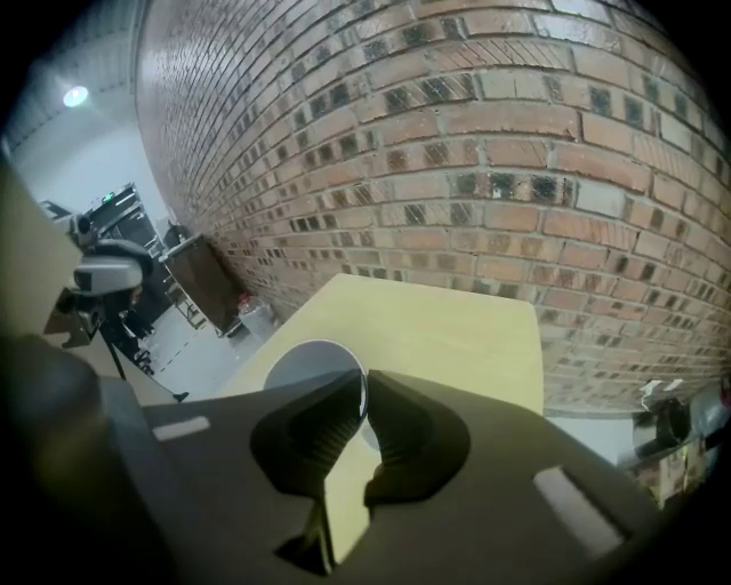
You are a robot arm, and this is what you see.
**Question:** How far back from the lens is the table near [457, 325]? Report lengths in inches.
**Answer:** Approx. 13.5 inches.

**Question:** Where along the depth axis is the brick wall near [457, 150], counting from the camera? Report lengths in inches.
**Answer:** Approx. 9.5 inches.

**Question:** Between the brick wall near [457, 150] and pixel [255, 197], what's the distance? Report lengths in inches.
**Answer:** Approx. 29.0 inches.

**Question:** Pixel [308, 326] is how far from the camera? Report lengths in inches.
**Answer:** Approx. 17.6 inches.

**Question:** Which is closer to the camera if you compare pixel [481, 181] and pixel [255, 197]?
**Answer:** Pixel [481, 181].

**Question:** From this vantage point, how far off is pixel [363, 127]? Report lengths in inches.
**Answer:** Approx. 11.4 inches.

